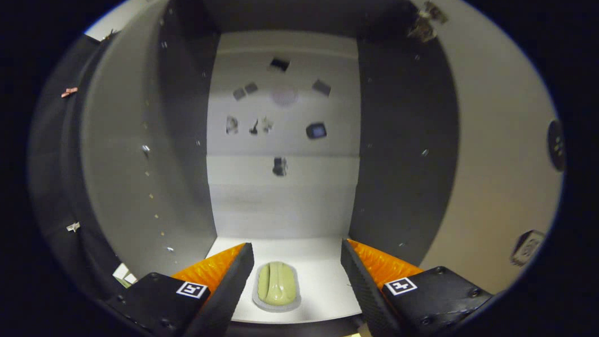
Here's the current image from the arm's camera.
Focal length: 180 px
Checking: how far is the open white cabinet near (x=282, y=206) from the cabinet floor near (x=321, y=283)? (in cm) about 19.8 centimeters
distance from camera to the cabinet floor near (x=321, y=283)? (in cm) about 24.8 centimeters
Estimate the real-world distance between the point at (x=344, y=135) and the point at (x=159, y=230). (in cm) about 37.8 centimeters
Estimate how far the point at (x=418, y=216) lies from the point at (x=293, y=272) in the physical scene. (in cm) about 20.4 centimeters
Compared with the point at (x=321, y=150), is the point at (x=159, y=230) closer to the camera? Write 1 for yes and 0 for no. 1
